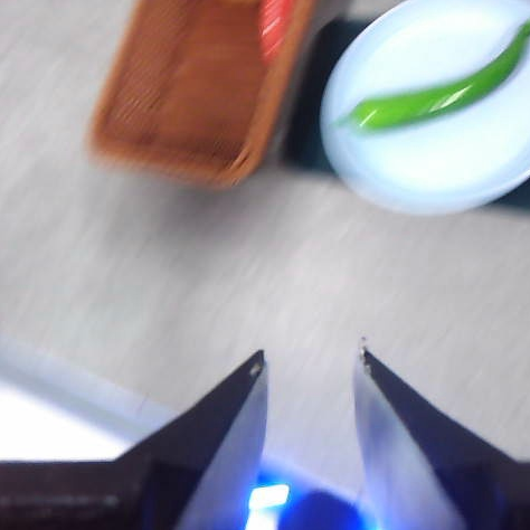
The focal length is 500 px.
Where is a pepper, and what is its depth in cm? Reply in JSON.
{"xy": [442, 93], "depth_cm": 40.7}
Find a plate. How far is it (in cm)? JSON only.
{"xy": [448, 162], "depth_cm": 42.1}
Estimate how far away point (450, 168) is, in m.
0.419
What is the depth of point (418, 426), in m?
0.090
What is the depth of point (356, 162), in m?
0.434
